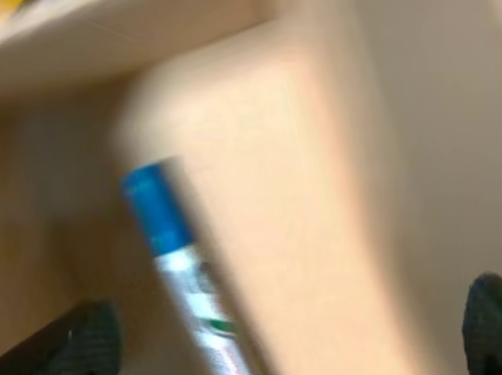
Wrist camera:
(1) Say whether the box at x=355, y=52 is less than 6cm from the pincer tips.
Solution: No
